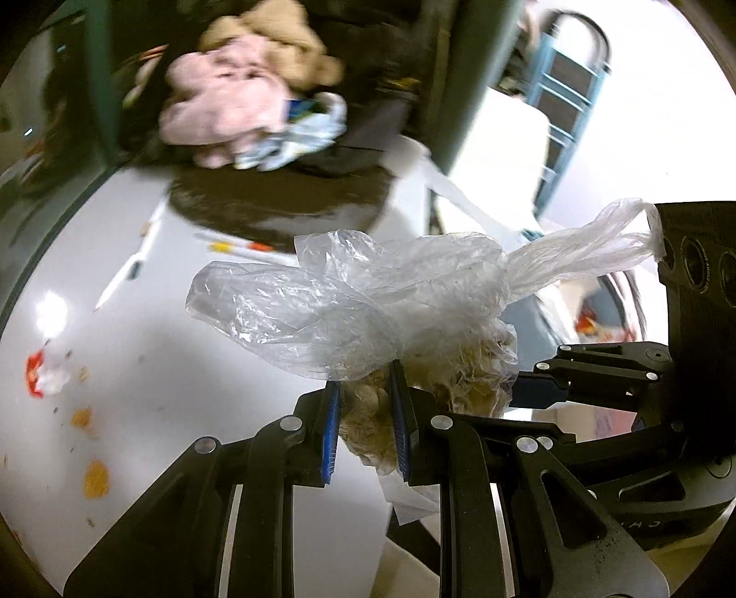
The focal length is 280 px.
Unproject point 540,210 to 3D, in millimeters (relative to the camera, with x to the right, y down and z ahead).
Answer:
(1027, -527, 1381)

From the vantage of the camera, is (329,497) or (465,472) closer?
(465,472)

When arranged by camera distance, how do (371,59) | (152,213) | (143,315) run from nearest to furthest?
(143,315), (371,59), (152,213)

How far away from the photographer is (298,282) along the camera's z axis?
0.113 metres

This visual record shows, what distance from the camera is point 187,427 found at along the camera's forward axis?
0.236 m

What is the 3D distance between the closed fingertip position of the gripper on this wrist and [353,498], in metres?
0.189

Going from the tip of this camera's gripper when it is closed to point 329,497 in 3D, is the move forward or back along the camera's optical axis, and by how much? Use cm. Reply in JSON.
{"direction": "forward", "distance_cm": 9.7}

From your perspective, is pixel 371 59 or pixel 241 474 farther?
pixel 371 59

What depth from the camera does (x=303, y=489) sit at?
0.746 feet

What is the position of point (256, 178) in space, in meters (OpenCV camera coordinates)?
(-0.178, -0.199, 0.407)

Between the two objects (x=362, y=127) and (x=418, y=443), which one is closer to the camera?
(x=418, y=443)

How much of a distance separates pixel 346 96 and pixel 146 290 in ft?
1.502

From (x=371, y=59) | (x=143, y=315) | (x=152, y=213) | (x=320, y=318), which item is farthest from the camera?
(x=152, y=213)

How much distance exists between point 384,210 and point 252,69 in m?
0.354

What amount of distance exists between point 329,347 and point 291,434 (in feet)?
0.149

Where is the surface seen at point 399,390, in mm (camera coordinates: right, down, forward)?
(12, 31, 95)

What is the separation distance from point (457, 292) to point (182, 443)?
29.8 cm

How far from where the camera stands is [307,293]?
0.366 feet

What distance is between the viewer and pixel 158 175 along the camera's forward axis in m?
0.452

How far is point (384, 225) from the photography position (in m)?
0.444

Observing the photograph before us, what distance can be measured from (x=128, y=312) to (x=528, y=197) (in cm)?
108.9

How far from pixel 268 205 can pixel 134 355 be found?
0.920 ft

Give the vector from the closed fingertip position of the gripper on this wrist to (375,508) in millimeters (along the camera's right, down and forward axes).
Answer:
(9, 171, 96)

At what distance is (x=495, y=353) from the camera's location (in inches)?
4.47

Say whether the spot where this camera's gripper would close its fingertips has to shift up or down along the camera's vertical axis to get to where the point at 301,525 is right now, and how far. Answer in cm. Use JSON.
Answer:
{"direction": "down", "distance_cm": 18.3}

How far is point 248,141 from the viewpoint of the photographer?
1.284ft

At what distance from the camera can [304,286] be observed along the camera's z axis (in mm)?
112
